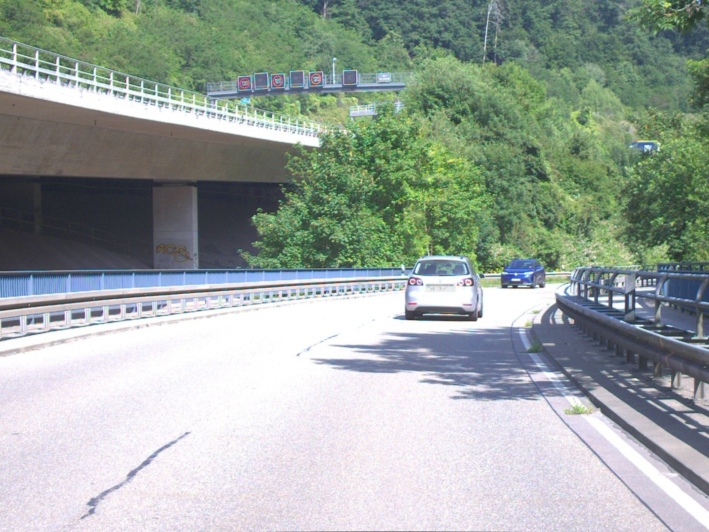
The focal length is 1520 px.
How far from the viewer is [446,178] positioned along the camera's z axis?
77.2 metres

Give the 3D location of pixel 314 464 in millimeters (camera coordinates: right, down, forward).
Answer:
(-289, 1429, 10993)

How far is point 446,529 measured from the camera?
8.53 metres

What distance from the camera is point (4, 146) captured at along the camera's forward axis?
198 ft

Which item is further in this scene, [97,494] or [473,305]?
[473,305]

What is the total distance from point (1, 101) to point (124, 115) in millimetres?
10661

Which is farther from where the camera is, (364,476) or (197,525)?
(364,476)

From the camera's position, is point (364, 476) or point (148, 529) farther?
point (364, 476)

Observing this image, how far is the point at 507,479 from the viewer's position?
10.5 m

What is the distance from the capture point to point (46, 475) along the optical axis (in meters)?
10.1

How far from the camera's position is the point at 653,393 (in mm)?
16308

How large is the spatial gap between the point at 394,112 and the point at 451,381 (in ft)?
193

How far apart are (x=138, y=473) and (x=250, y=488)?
34.7 inches

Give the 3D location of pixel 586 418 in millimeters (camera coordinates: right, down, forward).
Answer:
(2203, 1441, 14417)

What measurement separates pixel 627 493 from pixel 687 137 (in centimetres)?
4671

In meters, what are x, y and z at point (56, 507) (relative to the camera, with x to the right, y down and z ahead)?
(-1.74, 1.40, 8.89)

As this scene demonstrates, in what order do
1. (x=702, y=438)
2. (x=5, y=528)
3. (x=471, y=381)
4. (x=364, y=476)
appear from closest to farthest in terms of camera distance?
(x=5, y=528) → (x=364, y=476) → (x=702, y=438) → (x=471, y=381)

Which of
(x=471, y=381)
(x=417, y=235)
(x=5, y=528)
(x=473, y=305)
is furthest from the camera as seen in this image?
(x=417, y=235)

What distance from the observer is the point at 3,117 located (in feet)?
192

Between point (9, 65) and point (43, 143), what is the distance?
16520mm

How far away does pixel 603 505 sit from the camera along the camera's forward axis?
933 cm

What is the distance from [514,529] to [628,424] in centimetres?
511

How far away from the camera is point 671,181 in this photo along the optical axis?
152 ft
